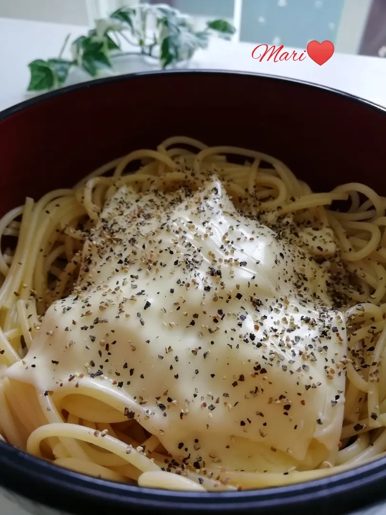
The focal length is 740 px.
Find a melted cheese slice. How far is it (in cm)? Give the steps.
Pixel: (200, 333)
Edges: (84, 261), (341, 420)
Span in pixels = √((341 - 84)² + (420 - 261)²) = 302 px
Physical span ≈ 8.3 cm
Distance from the camera = focal length · physical span / span in pixels = 740 · 8.3 / 302 = 20.3 cm
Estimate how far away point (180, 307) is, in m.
0.20
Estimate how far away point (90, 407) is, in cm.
19.9
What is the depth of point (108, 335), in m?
0.20
